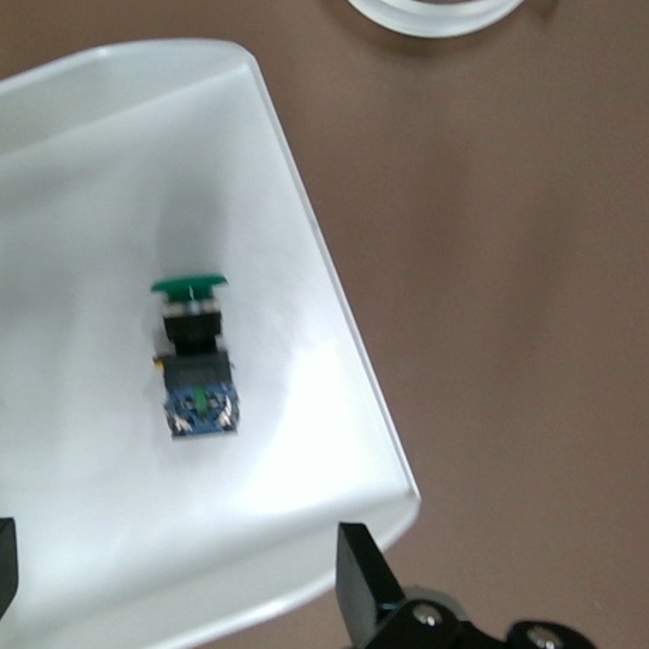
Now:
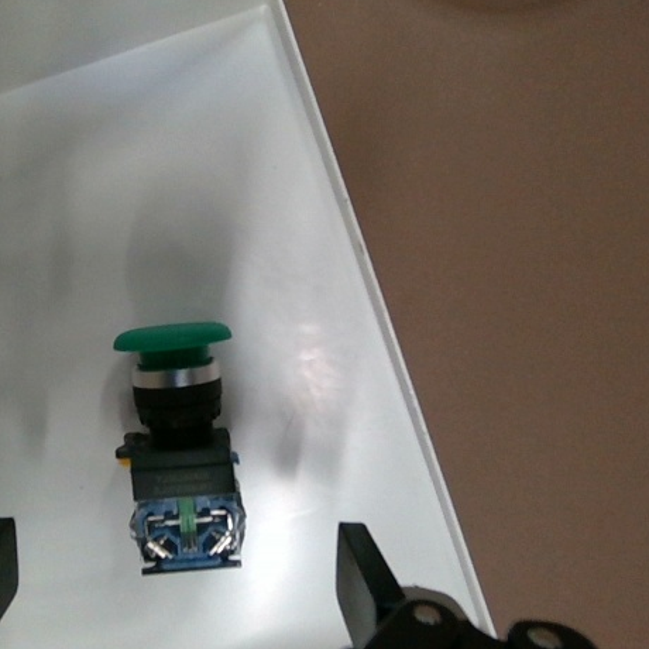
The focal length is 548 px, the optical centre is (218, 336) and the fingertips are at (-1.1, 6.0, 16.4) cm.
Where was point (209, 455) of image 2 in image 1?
[214, 358]
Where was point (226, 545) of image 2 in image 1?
[226, 419]
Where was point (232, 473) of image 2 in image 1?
[229, 371]
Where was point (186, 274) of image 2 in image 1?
[197, 242]
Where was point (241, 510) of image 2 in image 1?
[236, 394]
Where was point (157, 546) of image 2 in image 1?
[182, 422]
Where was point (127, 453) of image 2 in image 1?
[160, 358]
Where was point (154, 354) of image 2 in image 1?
[177, 295]
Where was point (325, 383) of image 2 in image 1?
[293, 315]
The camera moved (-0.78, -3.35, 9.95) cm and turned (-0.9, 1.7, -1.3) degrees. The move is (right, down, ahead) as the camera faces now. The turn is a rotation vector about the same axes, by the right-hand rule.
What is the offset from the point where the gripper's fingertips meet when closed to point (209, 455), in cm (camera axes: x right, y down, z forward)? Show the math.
In image 1: (214, 358)
Lens distortion: small
Corrected for the turn = (214, 358) rotated by (0.9, -1.7, 1.3) degrees = (197, 349)
Parallax in y = 349 - 455 = -106 px
Pixels from centre = 349 - 336 = 13 px
Depth = (focal length · move down - pixels from centre · move ahead) / parallax = (548 · (-3.35) - 13 · 9.95) / (-106) = (-1835.8 - 129.35) / (-106) = -1965.15 / (-106) = 18.5 cm
Right of the camera = (x - centre x) · depth / focal length = (209 - 218) · 18.5 / 548 = -0.3 cm
Down from the camera = (y - centre y) · depth / focal length = (455 - 336) · 18.5 / 548 = 4.0 cm
Offset = (right, down, depth) - fingertips = (-0.3, 4.0, 18.5) - (-1.1, 6.0, 16.4) = (0.8, -2.0, 2.1) cm
Would closing now pinch that exact spot? no
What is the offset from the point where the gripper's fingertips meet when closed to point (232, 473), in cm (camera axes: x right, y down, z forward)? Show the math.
In image 1: (229, 371)
Lens distortion: small
Corrected for the turn = (229, 371) rotated by (0.9, -1.7, 1.3) degrees = (212, 362)
Parallax in y = 362 - 473 = -111 px
Pixels from centre = 362 - 336 = 26 px
Depth = (focal length · move down - pixels from centre · move ahead) / parallax = (548 · (-3.35) - 26 · 9.95) / (-111) = (-1835.8 - 258.7) / (-111) = -2094.5 / (-111) = 18.9 cm
Right of the camera = (x - centre x) · depth / focal length = (232 - 218) · 18.9 / 548 = 0.5 cm
Down from the camera = (y - centre y) · depth / focal length = (473 - 336) · 18.9 / 548 = 4.7 cm
Offset = (right, down, depth) - fingertips = (0.5, 4.7, 18.9) - (-1.1, 6.0, 16.4) = (1.6, -1.3, 2.5) cm
Would closing now pinch that exact spot? no
